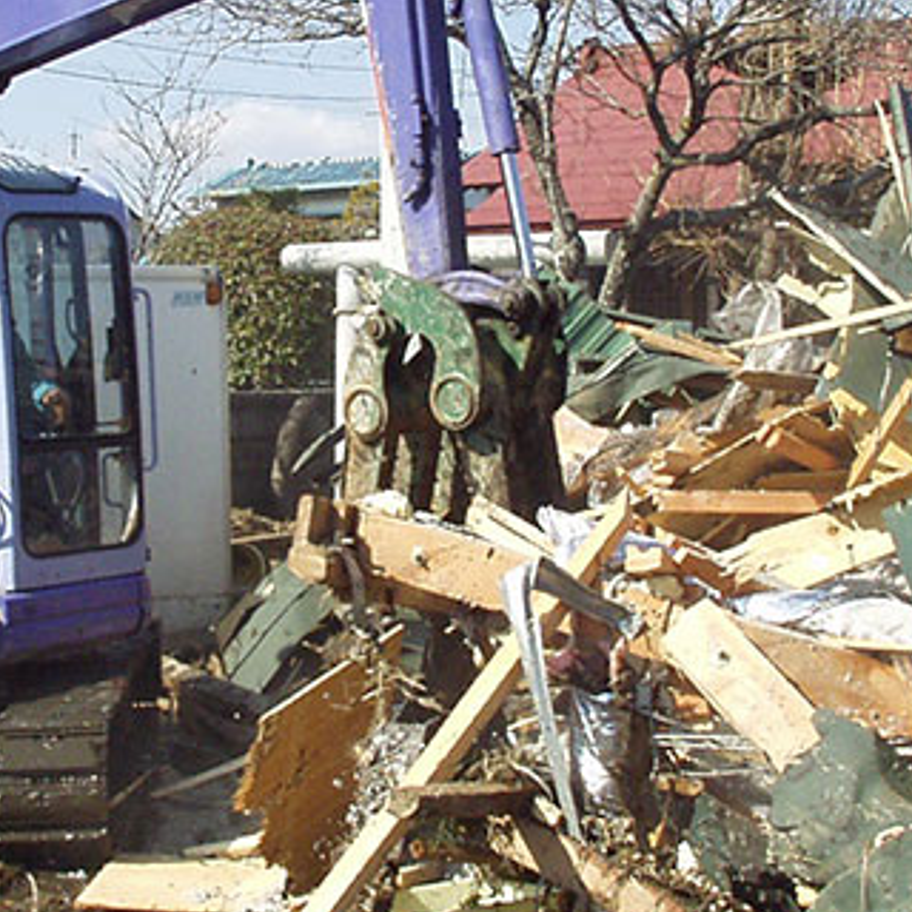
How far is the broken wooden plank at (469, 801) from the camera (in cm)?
425.0
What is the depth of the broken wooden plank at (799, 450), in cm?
721.5
